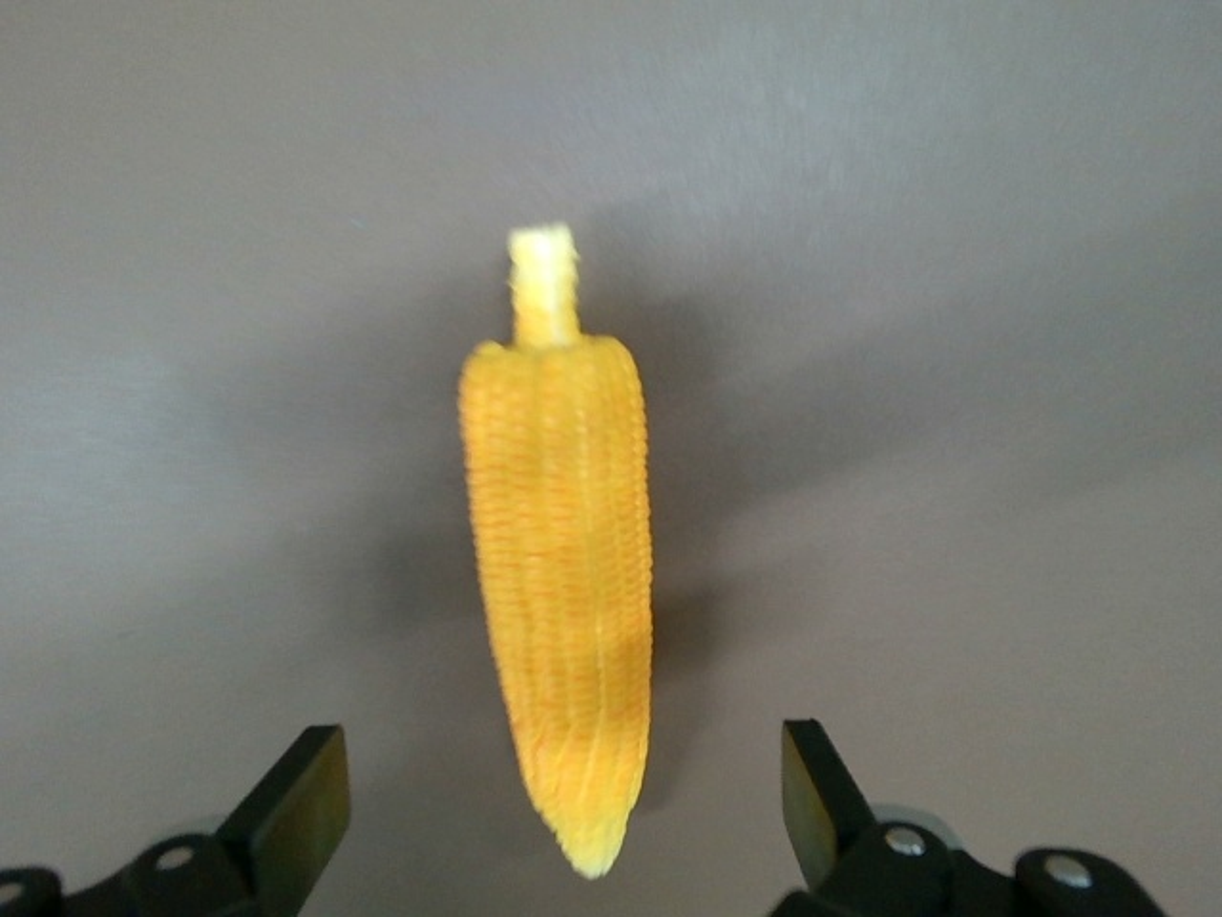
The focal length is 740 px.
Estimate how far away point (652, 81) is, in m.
0.204
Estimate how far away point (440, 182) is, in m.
0.214
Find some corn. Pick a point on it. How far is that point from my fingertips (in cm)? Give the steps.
Where the fingertips would meet: at (566, 730), depth ≈ 16.4 cm
Corn: at (554, 402), depth ≈ 19.5 cm
Forward = object depth - fingertip depth = 19.5 - 16.4 = 3.1 cm
Right of the fingertips ≈ -0.5 cm
Down from the fingertips ≈ -7.5 cm
Straight-line distance = √(forward² + right² + down²) = √(3.1² + (-0.5)² + (-7.5)²) = 8.1 cm
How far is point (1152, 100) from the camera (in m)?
0.201
